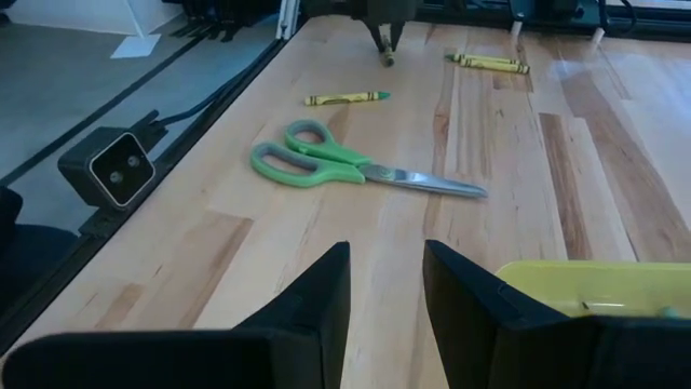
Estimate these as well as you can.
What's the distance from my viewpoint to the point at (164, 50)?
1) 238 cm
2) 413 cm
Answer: 1
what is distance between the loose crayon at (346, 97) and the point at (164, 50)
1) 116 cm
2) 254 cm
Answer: 2
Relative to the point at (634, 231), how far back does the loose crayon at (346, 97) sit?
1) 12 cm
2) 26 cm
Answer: 1
